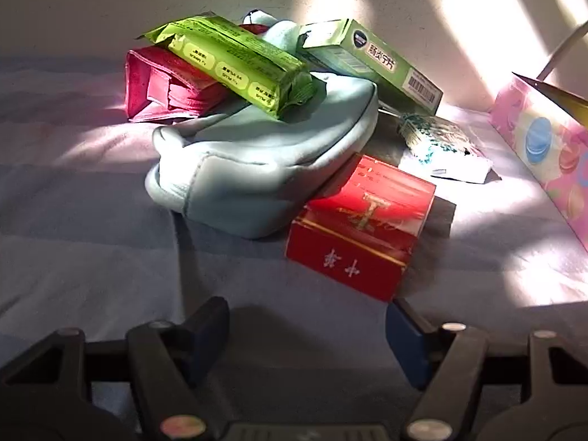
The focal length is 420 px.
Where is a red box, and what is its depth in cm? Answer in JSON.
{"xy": [361, 224], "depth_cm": 19.6}
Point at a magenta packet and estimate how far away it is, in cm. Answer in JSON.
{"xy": [164, 88], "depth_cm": 27.4}
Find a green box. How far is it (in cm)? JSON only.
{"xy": [372, 62], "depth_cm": 31.6}
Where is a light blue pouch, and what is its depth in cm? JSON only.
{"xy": [259, 162], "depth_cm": 18.6}
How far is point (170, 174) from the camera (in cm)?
19.3
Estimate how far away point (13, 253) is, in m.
0.162
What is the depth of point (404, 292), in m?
0.198
